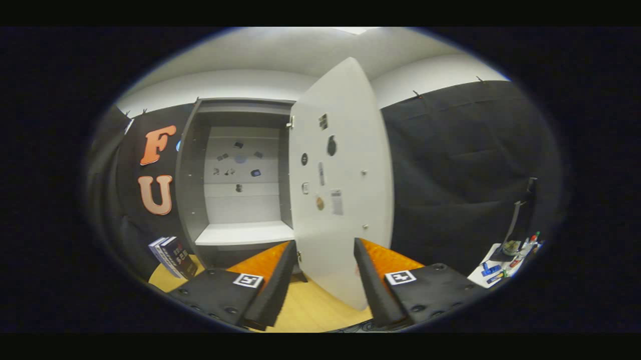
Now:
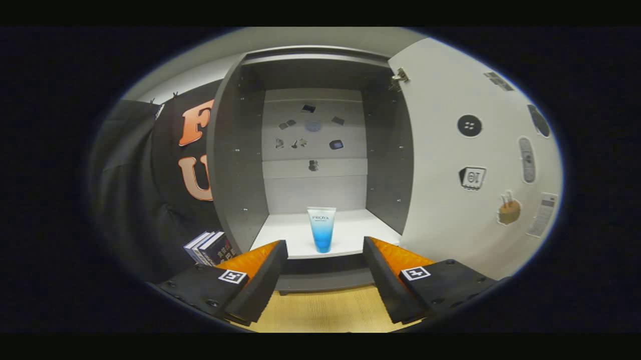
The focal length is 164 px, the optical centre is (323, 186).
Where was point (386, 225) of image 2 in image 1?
[288, 228]
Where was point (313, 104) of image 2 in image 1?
[242, 141]
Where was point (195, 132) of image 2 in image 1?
[154, 155]
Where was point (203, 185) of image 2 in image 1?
[158, 201]
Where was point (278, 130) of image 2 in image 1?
[216, 161]
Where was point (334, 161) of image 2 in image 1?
[254, 185]
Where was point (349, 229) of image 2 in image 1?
[260, 231]
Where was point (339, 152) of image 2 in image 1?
[258, 178]
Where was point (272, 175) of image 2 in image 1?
[210, 194]
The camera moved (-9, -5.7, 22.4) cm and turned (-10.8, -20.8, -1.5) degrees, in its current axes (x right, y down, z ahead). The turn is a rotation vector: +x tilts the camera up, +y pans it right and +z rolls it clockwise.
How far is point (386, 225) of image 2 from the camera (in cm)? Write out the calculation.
Match in image 1: (288, 228)
Lens distortion: too large to triangulate
Estimated depth ≈ 43.3 cm
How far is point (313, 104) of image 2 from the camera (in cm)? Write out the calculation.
Match in image 1: (242, 141)
Lens distortion: too large to triangulate
Estimated depth ≈ 52.8 cm
